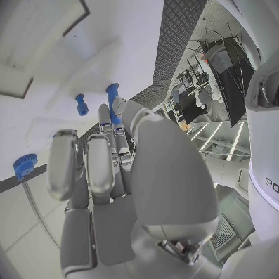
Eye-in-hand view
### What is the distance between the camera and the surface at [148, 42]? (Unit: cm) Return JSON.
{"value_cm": 9.4}

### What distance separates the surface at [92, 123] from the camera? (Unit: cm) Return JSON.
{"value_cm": 22.6}

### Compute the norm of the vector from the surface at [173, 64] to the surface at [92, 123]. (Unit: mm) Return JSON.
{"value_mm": 233}

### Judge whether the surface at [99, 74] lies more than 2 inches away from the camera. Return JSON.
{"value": true}

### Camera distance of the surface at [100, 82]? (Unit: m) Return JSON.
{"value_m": 0.109}

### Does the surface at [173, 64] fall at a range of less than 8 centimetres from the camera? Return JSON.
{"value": false}

